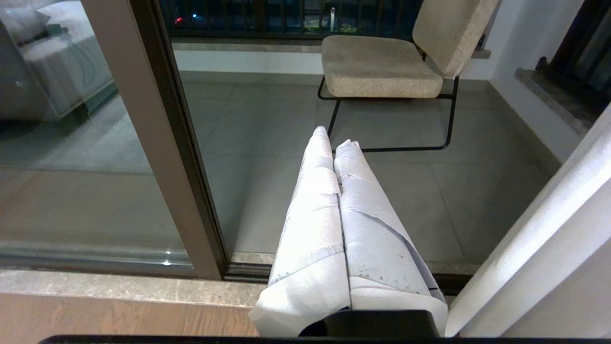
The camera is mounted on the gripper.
The distance between the lens and the surface at <194, 191> is 79cm.
When the surface at <72, 263> and the surface at <418, 170> are compared by camera distance, the farther is the surface at <418, 170>.
The real-world distance between the surface at <382, 175> and the surface at <190, 307> is approximately 98cm.
